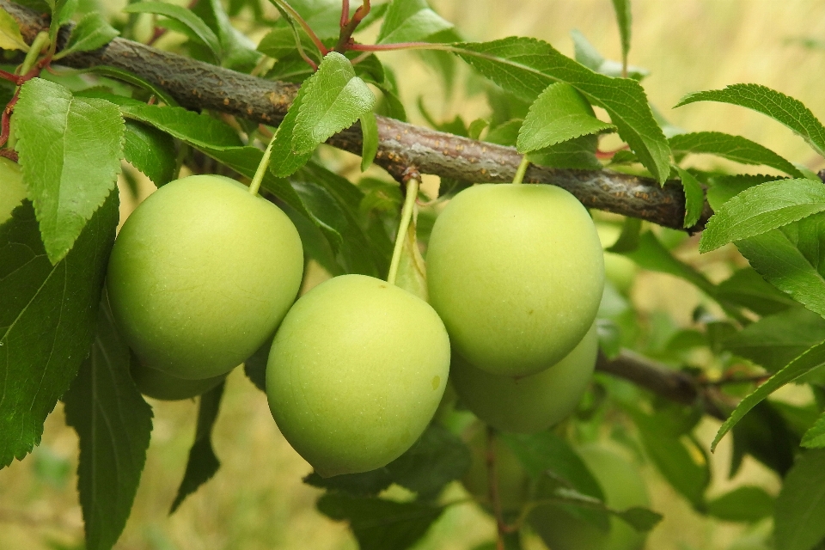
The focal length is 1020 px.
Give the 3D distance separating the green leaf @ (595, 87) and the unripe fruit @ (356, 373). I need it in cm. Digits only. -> 7.9
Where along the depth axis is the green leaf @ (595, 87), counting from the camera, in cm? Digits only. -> 21.2
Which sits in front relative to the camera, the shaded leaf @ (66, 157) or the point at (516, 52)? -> shaded leaf @ (66, 157)
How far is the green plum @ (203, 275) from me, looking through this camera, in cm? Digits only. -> 18.9
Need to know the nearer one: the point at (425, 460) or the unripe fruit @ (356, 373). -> unripe fruit @ (356, 373)
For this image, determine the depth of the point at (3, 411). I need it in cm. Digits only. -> 18.4
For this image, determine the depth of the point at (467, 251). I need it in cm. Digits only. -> 20.3
